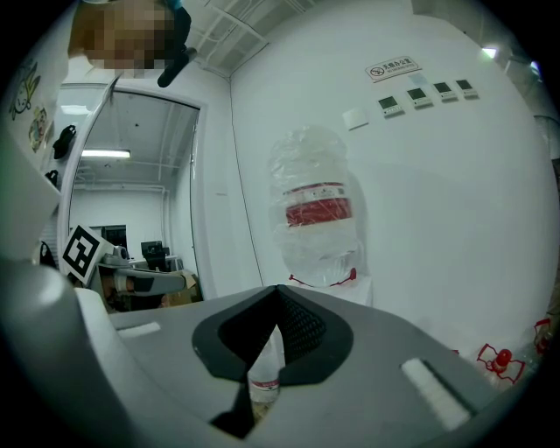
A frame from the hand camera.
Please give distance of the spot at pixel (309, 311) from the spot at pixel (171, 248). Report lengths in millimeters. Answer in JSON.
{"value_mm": 4966}
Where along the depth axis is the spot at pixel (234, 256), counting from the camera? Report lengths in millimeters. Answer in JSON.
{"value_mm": 1025}
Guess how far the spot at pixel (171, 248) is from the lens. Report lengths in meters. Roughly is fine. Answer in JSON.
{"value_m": 3.54}
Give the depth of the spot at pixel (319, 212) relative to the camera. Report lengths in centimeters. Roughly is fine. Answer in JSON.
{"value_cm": 32}
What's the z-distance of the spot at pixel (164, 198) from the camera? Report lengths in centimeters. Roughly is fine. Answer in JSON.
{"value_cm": 355}
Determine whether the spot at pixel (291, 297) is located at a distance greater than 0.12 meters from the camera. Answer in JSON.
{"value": false}
